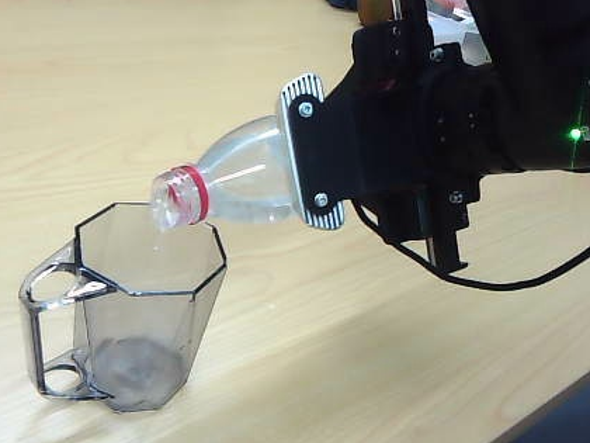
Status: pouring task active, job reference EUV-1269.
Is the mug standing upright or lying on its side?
Standing upright.
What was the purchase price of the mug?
The purchase price of the mug cannot be determined from the photo.
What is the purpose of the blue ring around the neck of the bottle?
The ring around the neck of the bottle is red, not blue.
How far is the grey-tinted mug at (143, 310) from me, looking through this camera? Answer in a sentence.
In camera coordinates, the grey-tinted mug at (143, 310) has a depth of 31 cm.
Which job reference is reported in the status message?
The reported job reference is EUV-1269.
